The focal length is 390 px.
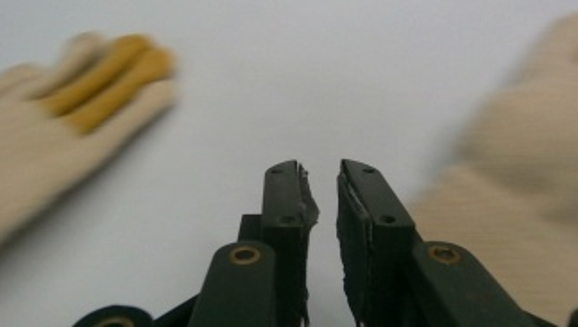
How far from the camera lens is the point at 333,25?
0.747 ft

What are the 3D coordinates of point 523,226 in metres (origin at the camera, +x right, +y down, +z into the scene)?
(0.088, 0.024, 0.146)

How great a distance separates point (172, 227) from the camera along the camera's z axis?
0.164m

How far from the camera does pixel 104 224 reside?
0.166 m

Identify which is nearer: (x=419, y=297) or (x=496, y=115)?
(x=419, y=297)

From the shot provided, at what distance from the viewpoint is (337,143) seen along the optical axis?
0.183 metres

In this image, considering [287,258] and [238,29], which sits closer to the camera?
[287,258]

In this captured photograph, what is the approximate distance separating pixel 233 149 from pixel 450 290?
13.6cm

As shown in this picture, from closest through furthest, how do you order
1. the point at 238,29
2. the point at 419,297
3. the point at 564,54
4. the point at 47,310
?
1. the point at 419,297
2. the point at 47,310
3. the point at 564,54
4. the point at 238,29

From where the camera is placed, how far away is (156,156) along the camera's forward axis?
0.601 ft

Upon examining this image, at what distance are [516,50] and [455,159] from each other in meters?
0.086

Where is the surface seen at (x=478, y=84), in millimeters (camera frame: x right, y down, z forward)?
(97, -40, 199)

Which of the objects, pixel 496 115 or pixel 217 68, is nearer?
pixel 496 115

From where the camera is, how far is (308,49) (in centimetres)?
21.8

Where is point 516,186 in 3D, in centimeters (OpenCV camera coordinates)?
(8.9, 0.9, 15.3)

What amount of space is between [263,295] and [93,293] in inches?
4.74

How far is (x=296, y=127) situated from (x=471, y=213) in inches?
3.38

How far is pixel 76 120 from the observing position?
176 millimetres

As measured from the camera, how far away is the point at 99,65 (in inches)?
7.73

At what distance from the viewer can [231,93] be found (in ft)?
0.664

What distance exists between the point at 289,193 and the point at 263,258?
23 mm

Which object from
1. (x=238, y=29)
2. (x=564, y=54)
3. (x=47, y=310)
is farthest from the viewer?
(x=238, y=29)

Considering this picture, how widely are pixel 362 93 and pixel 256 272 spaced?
0.491 feet
